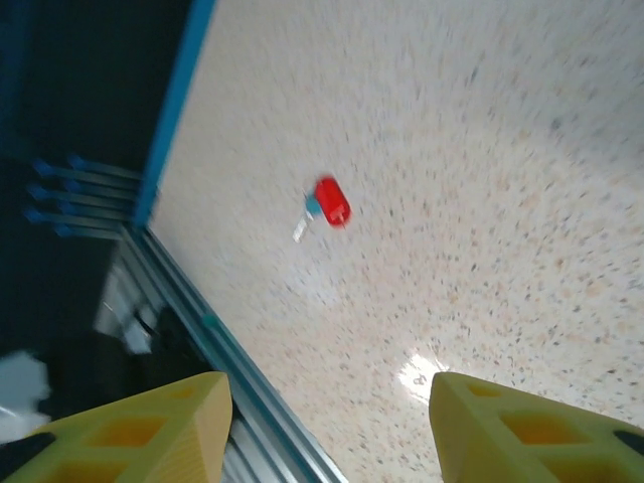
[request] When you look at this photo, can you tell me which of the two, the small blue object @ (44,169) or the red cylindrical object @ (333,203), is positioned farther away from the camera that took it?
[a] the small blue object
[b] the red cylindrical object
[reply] a
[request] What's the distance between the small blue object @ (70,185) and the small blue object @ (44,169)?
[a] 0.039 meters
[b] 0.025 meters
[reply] a
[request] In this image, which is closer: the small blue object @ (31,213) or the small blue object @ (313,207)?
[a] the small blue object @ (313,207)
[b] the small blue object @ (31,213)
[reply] a
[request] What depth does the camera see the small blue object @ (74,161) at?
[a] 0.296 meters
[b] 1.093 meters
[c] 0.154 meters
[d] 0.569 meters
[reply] d
